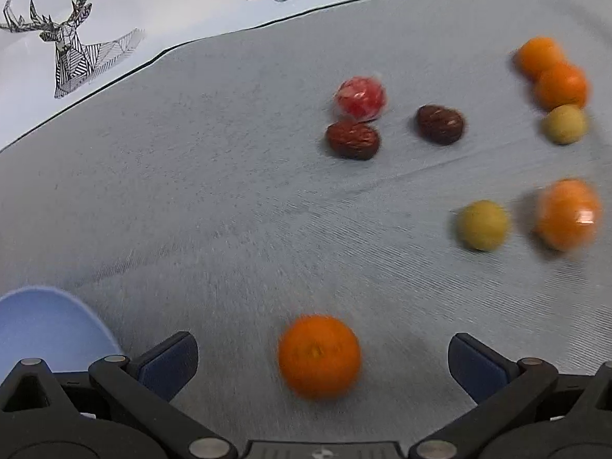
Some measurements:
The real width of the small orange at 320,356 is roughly 0.036 m.
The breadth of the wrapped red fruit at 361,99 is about 0.031 m.
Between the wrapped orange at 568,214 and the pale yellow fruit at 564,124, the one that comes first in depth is the wrapped orange.
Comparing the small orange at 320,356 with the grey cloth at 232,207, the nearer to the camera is the small orange.
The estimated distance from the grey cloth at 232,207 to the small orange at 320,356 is 0.109 m.
